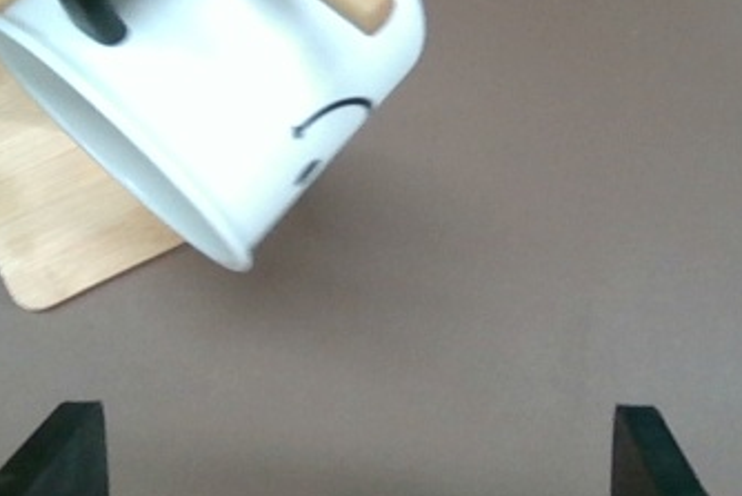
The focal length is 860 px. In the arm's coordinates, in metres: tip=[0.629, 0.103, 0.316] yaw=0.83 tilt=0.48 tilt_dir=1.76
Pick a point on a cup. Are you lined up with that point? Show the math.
Cup: at (207, 78)
Spot straight below the gripper: (220, 411)
Error right in the image ~ -0.030 m
Error up in the image ~ 0.083 m
Image right, in the arm's axes = (cos(yaw), sin(yaw)) = (cos(0.83), sin(0.83)) = (0.675, 0.738)
Image up, in the arm's axes = (-sin(yaw), cos(yaw)) = (-0.738, 0.675)
Move = error right * image right + error up * image up = -0.030 * (0.675, 0.738) + 0.083 * (-0.738, 0.675) = (-0.082, 0.034) m
Target = tip + move = (0.629, 0.103) + (-0.082, 0.034) = (0.547, 0.137) m
Length of the move = sqrt((-0.082)**2 + 0.034**2) = 0.089 m
Lined up (within 0.02 m)? 0.089 >= 0.02, so no
